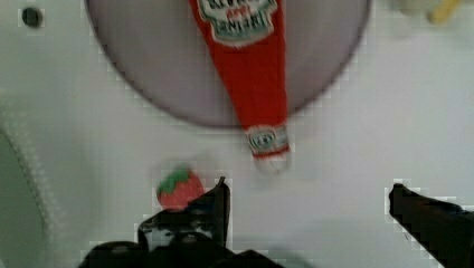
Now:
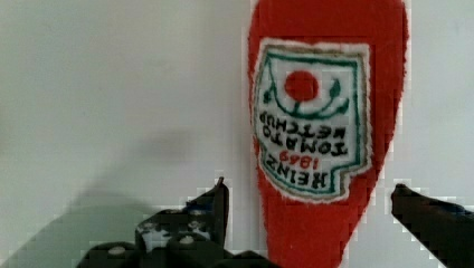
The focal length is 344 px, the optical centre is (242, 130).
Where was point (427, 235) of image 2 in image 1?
on the gripper
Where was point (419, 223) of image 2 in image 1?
on the gripper
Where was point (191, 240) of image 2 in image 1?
on the gripper
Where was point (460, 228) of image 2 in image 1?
on the gripper
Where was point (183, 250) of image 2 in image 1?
on the gripper
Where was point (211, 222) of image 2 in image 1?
on the gripper
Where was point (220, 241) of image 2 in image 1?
on the gripper
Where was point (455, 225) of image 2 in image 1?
on the gripper
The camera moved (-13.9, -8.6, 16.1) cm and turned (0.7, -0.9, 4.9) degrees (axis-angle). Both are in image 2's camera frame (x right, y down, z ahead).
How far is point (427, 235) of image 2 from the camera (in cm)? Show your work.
Same point in image 1: it moves with the camera, so can't triangulate
Depth ≈ 14.1 cm
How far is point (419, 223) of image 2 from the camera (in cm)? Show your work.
Same point in image 1: it moves with the camera, so can't triangulate
Depth ≈ 14.8 cm
